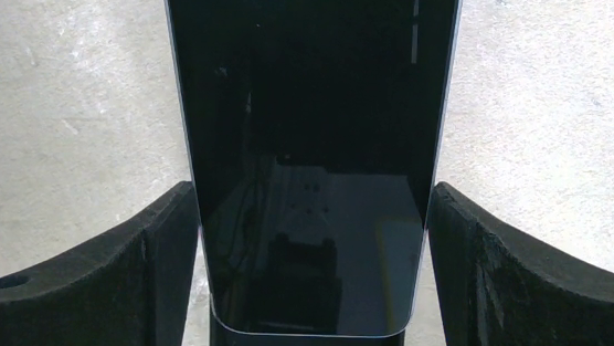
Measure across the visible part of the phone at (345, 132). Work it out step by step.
True size ≈ 6.9 cm
Edge pixels: (186, 131), (440, 134)
Size in the image = √((440 − 186)² + (134 − 131)²) = 254 px
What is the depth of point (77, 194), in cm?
18.8
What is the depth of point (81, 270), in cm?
8.1
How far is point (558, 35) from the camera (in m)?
0.189
